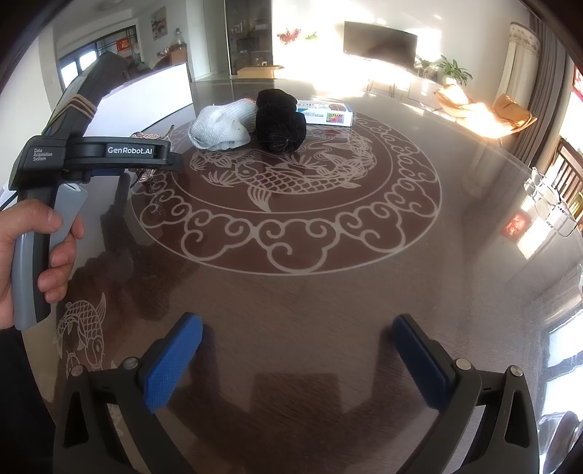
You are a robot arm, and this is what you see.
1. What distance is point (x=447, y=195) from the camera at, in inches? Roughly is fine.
7 in
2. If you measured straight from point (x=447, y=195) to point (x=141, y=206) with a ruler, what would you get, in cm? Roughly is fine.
31 cm
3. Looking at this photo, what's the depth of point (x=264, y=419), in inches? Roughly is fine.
3 in
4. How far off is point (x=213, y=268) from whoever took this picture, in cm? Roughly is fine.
14 cm
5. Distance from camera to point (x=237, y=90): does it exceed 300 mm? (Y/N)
Y
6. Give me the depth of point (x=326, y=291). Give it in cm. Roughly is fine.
13 cm
